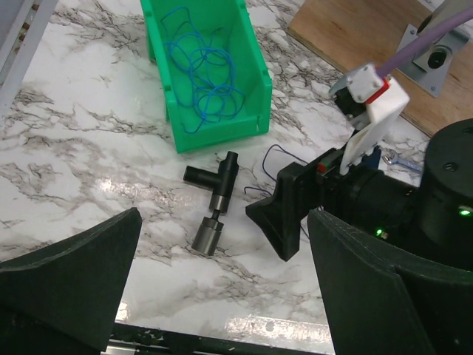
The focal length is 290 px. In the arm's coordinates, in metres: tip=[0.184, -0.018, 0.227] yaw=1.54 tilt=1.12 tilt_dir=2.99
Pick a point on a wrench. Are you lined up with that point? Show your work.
Wrench: pixel (392, 158)
Where the gripper would land if lowered vertically: (191, 235)
Gap right in the image ≈ 0.305 m
Gap up in the image ≈ 0.120 m
Image right, in the arm's axes = (cos(yaw), sin(yaw)) = (cos(1.54), sin(1.54)) = (0.031, 1.000)
Image up, in the arm's axes = (-sin(yaw), cos(yaw)) = (-1.000, 0.031)
Move = gap right × image right + gap up × image up = 0.305 × (0.031, 1.000) + 0.120 × (-1.000, 0.031) = (-0.111, 0.309) m
New position = tip + move = (0.184, -0.018) + (-0.111, 0.309) = (0.073, 0.291) m
Length of the move = √((-0.111)² + 0.309²) = 0.328 m
Lined up (within 0.02 m)? 0.328 ≥ 0.02, so no
